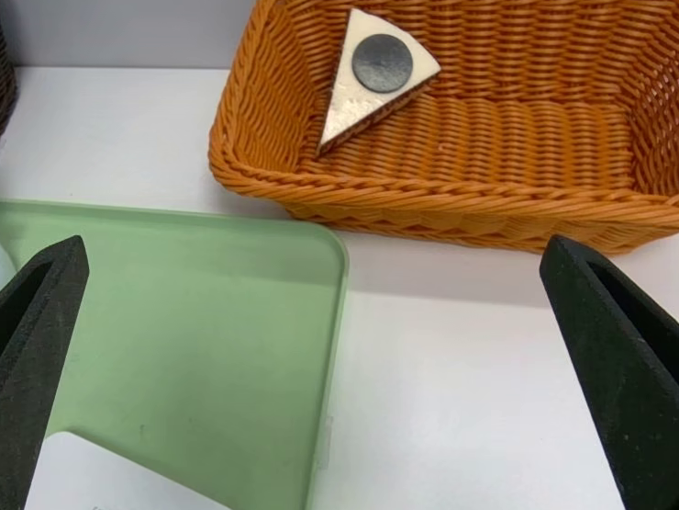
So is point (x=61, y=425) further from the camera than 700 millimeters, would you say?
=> No.
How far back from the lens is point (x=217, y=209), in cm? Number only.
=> 44
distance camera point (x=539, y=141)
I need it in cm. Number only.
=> 44
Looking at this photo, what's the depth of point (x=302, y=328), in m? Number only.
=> 0.38
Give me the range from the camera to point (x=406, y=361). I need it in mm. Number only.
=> 366
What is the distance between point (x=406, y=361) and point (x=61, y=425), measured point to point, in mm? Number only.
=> 216
